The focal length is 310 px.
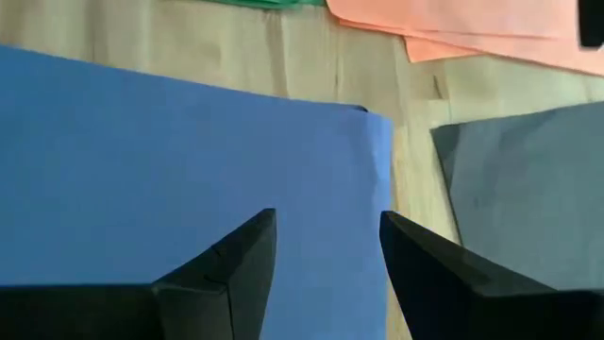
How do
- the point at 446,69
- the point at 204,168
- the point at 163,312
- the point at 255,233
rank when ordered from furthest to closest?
the point at 446,69 → the point at 204,168 → the point at 255,233 → the point at 163,312

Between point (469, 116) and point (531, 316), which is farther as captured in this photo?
point (469, 116)

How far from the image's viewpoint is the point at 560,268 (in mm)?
239

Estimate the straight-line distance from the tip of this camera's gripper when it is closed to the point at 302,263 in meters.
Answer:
0.091

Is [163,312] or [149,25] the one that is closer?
[163,312]

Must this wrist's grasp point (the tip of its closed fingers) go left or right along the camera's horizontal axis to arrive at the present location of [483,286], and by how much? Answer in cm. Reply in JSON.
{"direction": "right", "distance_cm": 2.4}

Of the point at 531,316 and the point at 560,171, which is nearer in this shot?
the point at 531,316

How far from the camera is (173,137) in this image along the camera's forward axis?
0.187 meters

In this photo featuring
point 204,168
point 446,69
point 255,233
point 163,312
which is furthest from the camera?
point 446,69

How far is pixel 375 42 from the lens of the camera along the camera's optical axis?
0.236 metres

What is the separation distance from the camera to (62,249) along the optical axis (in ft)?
0.533

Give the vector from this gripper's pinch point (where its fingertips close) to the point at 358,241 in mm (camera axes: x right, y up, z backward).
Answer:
(26, -28, -93)

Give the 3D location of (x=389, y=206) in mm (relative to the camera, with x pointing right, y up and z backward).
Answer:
(60, -24, -212)

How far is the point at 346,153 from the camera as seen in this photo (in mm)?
212

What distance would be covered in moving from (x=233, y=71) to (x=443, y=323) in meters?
0.187

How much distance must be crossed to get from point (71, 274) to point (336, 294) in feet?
0.491

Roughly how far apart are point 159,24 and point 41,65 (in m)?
0.072

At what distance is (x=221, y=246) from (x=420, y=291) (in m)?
0.051

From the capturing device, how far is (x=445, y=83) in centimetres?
24.4

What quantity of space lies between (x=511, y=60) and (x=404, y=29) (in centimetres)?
10.6

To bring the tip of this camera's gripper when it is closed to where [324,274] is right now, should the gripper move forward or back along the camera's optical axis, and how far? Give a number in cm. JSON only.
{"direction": "forward", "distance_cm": 8.4}

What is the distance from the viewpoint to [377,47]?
0.235m

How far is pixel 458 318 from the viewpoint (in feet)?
0.204

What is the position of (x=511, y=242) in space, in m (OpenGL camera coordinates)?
(0.160, -0.054, -0.232)

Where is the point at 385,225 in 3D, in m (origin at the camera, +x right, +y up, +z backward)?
(0.027, -0.018, -0.100)

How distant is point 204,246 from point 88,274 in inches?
2.40

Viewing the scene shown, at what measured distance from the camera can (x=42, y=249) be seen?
0.160m
